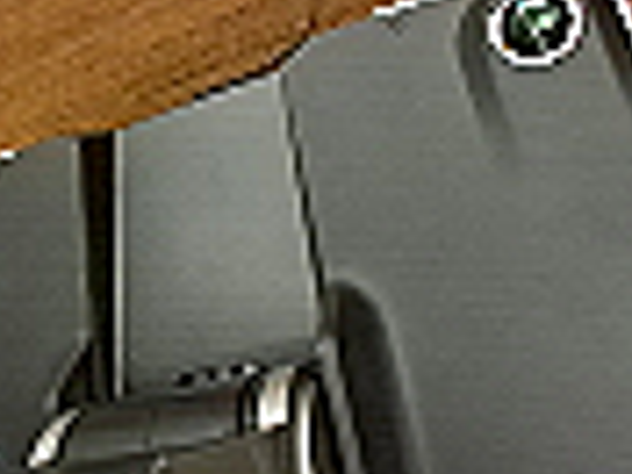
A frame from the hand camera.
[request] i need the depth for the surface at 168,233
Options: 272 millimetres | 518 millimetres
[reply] 518 millimetres
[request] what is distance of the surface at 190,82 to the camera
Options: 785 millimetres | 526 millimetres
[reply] 785 millimetres
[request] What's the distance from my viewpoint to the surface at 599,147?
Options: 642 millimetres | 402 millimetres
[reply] 402 millimetres
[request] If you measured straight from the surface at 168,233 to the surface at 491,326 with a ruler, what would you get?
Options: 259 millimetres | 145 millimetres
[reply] 259 millimetres
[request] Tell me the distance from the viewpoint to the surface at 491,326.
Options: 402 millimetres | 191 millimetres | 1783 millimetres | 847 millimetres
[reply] 402 millimetres
